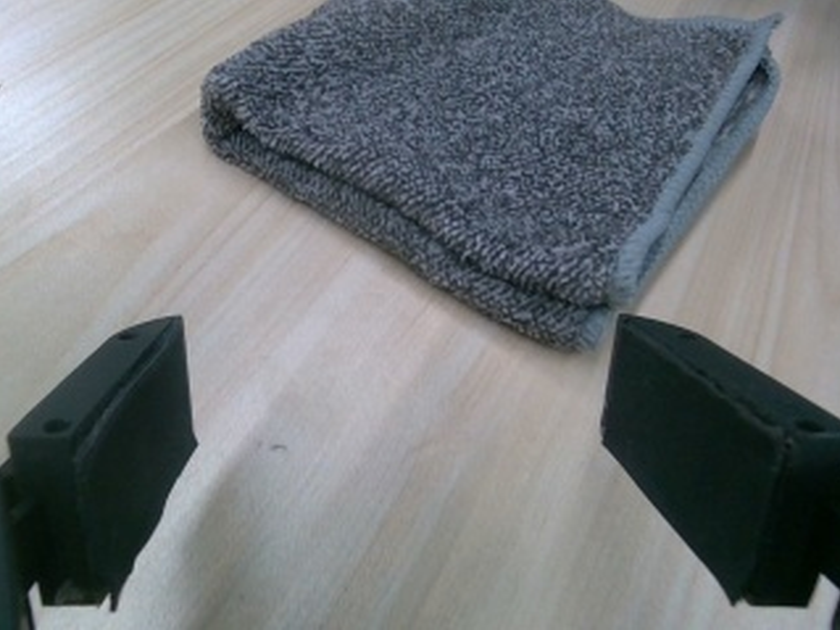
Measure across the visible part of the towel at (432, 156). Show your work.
True size ≈ 15.2 cm
Opposite edges: (202, 132), (715, 187)
Size in pixels = √((715 − 202)² + (187 − 132)²) = 516 px
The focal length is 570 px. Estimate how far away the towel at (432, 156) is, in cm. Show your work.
Depth = focal length × true size ÷ size in pixels = 570 × 15.2 ÷ 516 = 16.8 cm
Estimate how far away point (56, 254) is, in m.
0.154
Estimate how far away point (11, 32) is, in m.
0.204
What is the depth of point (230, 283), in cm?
15.3
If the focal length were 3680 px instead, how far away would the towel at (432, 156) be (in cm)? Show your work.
Depth = focal length × true size ÷ size in pixels = 3680 × 15.2 ÷ 516 = 108.4 cm
